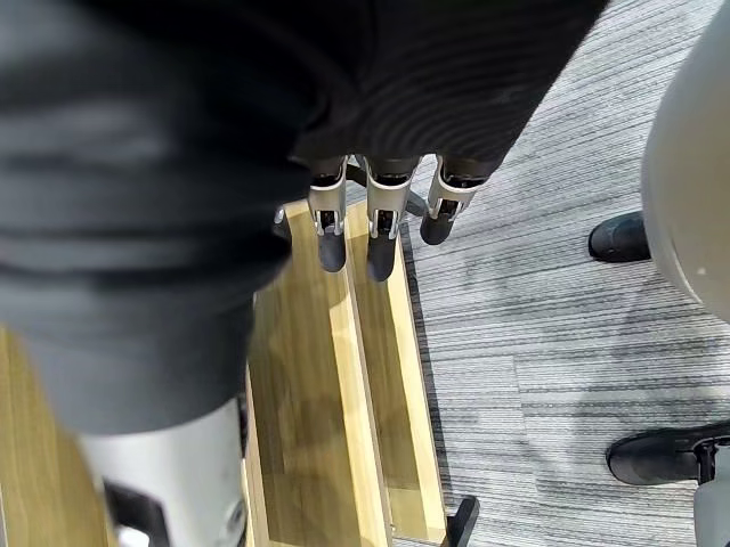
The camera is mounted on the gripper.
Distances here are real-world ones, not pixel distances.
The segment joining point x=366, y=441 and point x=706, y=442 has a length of sixteen inches.
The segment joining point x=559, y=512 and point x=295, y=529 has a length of sixteen inches.
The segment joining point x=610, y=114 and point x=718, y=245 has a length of seventeen inches.
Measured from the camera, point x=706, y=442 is sixteen inches away.
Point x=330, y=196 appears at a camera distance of five inches.
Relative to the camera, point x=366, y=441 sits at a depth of fifteen inches.
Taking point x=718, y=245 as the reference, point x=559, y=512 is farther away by fourteen inches.
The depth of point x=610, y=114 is nineteen inches.
